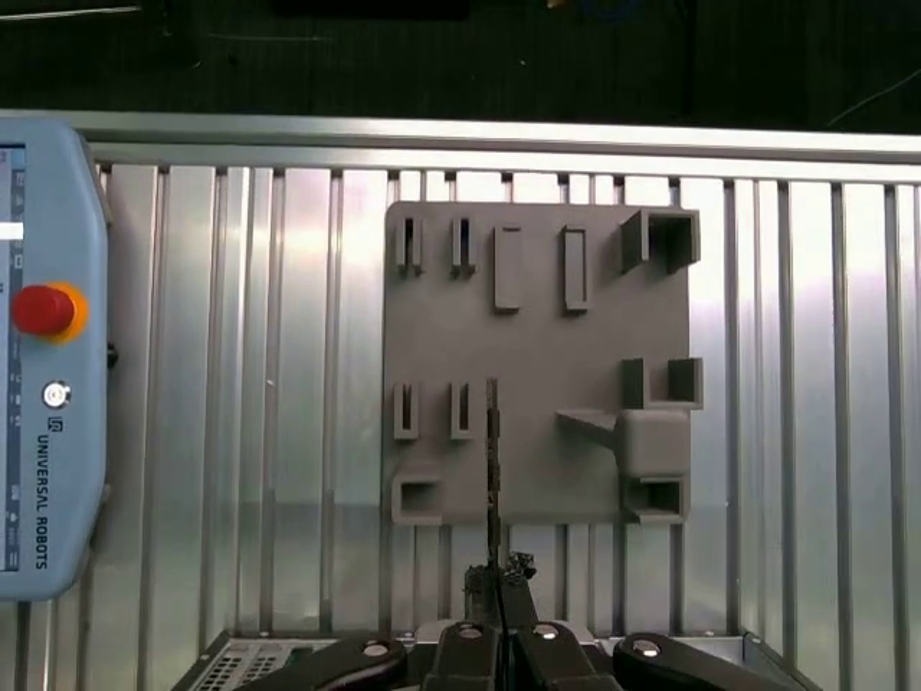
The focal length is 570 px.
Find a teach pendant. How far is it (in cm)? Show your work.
Position in the image: (51, 477)
Endpoints: (53, 120), (53, 598)
Size in the image = 598 - 120 = 478 px
True size ~ 29.0 cm
Distance from the camera = focal length * true size / size in the image = 570 * 29.0 / 478 = 34.6 cm
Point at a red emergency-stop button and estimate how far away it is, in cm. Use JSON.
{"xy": [43, 308], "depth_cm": 32.2}
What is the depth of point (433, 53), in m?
1.23
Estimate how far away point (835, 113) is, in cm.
127.6
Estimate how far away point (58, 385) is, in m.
0.34
